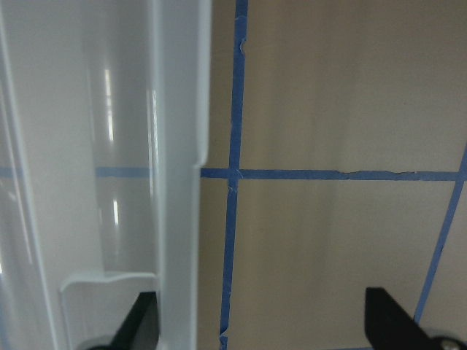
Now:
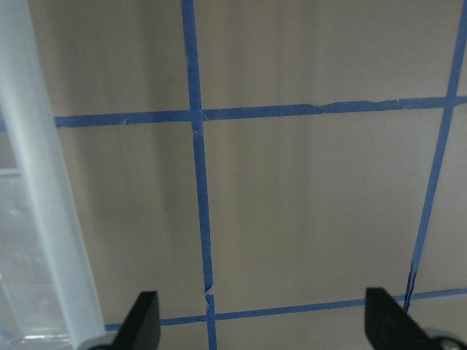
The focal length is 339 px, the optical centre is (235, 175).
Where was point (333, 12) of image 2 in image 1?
[367, 94]
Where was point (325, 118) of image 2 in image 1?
[349, 184]
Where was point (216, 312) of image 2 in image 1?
out of view
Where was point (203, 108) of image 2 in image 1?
[240, 168]
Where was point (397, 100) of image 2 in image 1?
[415, 172]
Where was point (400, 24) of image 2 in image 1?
[424, 108]
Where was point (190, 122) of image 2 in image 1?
[226, 180]
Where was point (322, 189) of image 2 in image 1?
[340, 246]
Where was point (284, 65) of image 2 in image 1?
[318, 136]
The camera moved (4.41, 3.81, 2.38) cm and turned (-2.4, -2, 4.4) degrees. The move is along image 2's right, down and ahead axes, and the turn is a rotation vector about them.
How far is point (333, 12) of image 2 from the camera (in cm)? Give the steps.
Same point in image 1: (367, 94)
Lens distortion: small
Corrected for the turn = (367, 94) rotated by (2.4, 2, -4.4) degrees = (375, 67)
Parallax in y = 67 - 12 = 55 px
Pixels from centre = 67 - 175 = -108 px
Depth = (focal length * move down - pixels from centre * move ahead) / parallax = (339 * 3.81 - (-108) * 2.38) / 55 = (1291.59 - (-257.04)) / 55 = 1548.63 / 55 = 28.2 cm
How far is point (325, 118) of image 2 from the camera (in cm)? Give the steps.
Same point in image 1: (349, 184)
Lens distortion: small
Corrected for the turn = (349, 184) rotated by (2.4, 2, -4.4) degrees = (362, 160)
Parallax in y = 160 - 118 = 42 px
Pixels from centre = 160 - 175 = -15 px
Depth = (focal length * move down - pixels from centre * move ahead) / parallax = (339 * 3.81 - (-15) * 2.38) / 42 = (1291.59 - (-35.7)) / 42 = 1327.29 / 42 = 31.6 cm
